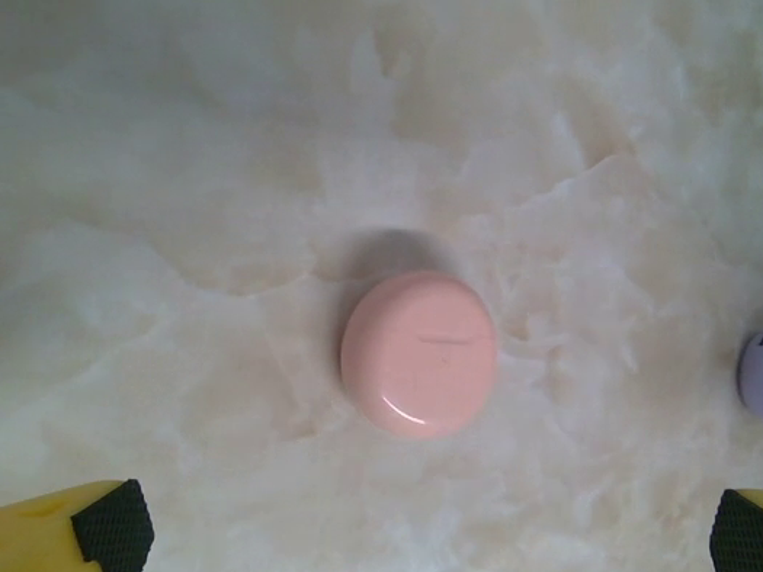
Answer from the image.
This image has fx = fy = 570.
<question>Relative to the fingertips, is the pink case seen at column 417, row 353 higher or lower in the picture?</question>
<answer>higher</answer>
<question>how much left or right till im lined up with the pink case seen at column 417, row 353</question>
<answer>left 0.4 cm</answer>
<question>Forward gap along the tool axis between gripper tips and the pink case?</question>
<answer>6.6 cm</answer>
